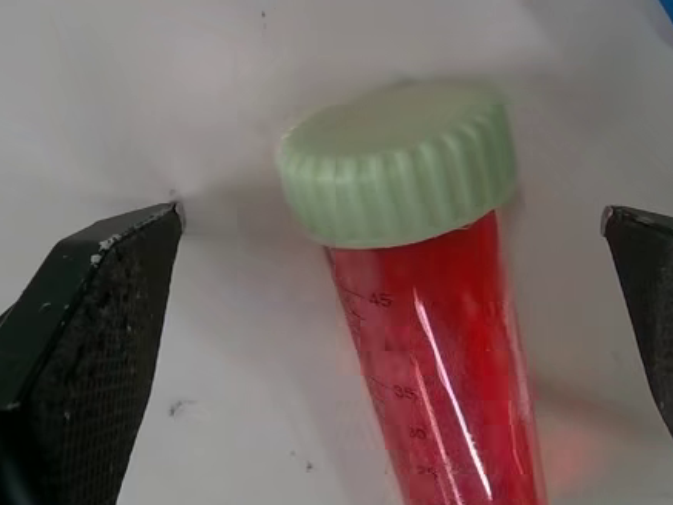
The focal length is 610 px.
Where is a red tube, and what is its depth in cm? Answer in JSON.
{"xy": [430, 310], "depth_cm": 9.1}
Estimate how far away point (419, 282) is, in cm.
9.0
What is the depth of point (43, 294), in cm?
6.5
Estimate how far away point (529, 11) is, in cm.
10.0
